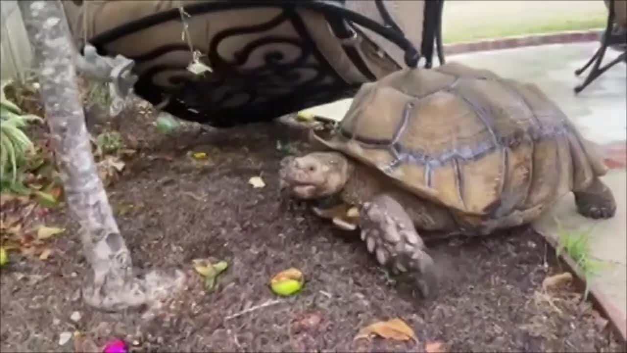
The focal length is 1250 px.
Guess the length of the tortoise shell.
0.57 m
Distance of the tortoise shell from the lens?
2.41 m
